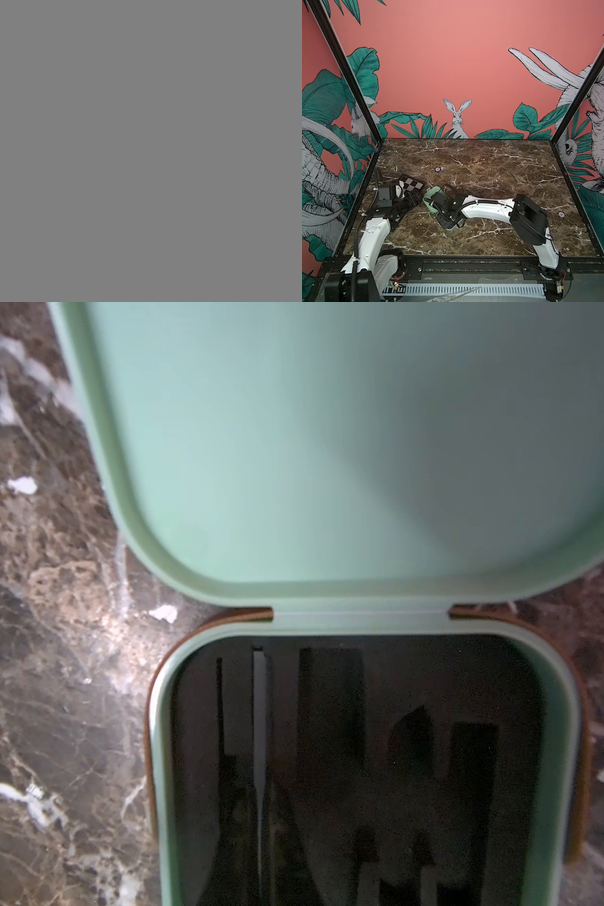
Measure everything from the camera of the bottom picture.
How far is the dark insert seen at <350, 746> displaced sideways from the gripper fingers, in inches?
Right by 1.2 in.
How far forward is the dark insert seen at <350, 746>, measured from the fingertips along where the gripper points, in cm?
About 1.5 cm.
